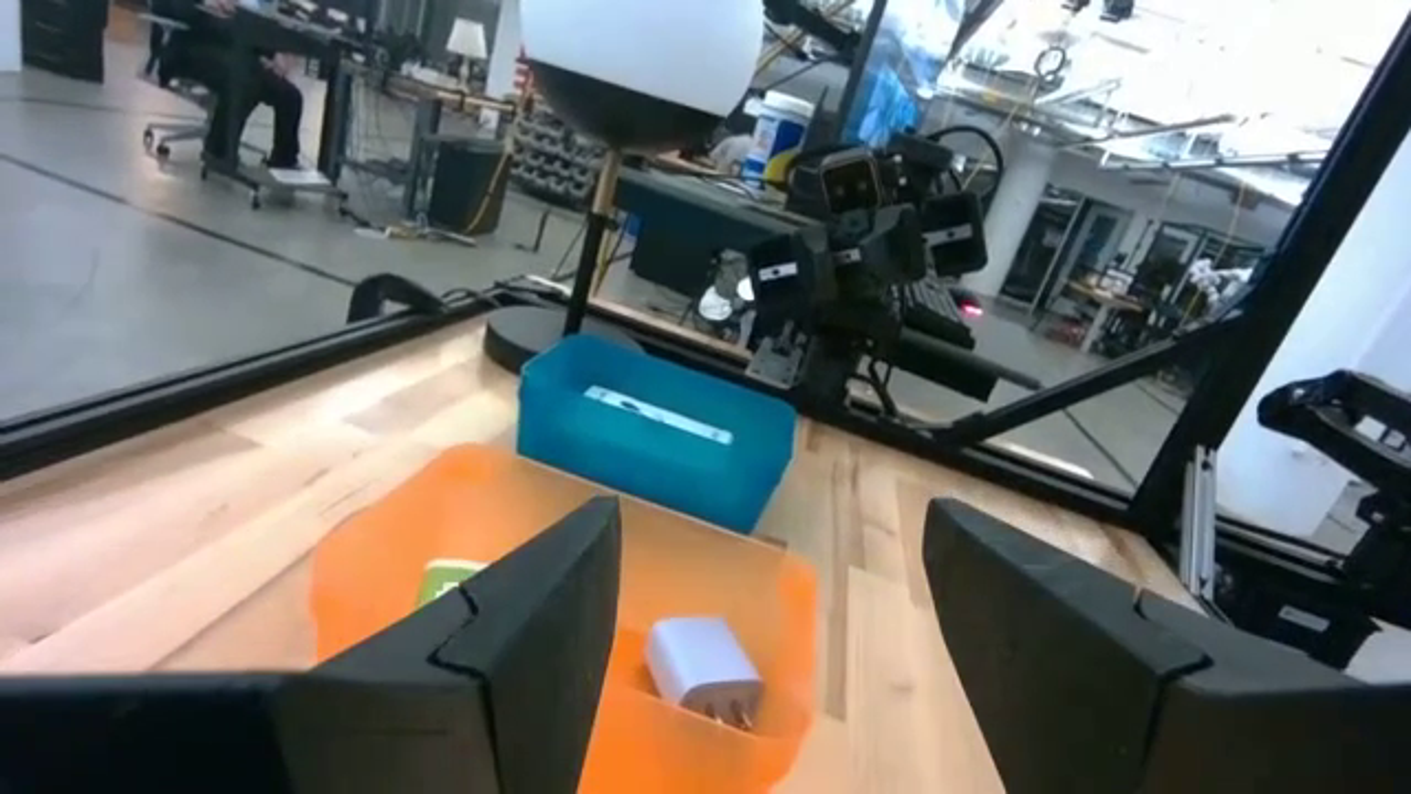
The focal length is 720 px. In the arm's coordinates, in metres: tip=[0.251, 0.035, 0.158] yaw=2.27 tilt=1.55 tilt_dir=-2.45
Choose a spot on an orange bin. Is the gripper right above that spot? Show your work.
Orange bin: pixel (481, 497)
Where the gripper would land: below the picture
Gap right in the picture ≈ -0.083 m
Gap up in the picture ≈ 0.209 m
Picture right, in the arm's axes = (cos(yaw), sin(yaw)) = (cos(2.27), sin(2.27)) = (-0.644, 0.765)
Picture up, in the arm's axes = (-sin(yaw), cos(yaw)) = (-0.765, -0.644)
Move = gap right × picture right + gap up × picture up = -0.083 × (-0.644, 0.765) + 0.209 × (-0.765, -0.644) = (-0.106, -0.198) m
New position = tip + move = (0.251, 0.035) + (-0.106, -0.198) = (0.145, -0.163) m
Distance to move = √((-0.106)² + (-0.198)²) = 0.225 m
Lined up (within 0.02 m)? 0.225 ≥ 0.02, so no
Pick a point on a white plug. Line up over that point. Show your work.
White plug: pixel (702, 671)
Where the gripper would land: below the picture
Gap right in the picture ≈ 0.031 m
Gap up in the picture ≈ 0.138 m
Picture right, in the arm's axes = (cos(yaw), sin(yaw)) = (cos(2.27), sin(2.27)) = (-0.644, 0.765)
Picture up, in the arm's axes = (-sin(yaw), cos(yaw)) = (-0.765, -0.644)
Move = gap right × picture right + gap up × picture up = 0.031 × (-0.644, 0.765) + 0.138 × (-0.765, -0.644) = (-0.126, -0.065) m
New position = tip + move = (0.251, 0.035) + (-0.126, -0.065) = (0.125, -0.030) m
Distance to move = √((-0.126)² + (-0.065)²) = 0.142 m
Lined up to begin with (within 0.02 m)? 0.142 ≥ 0.02, so no
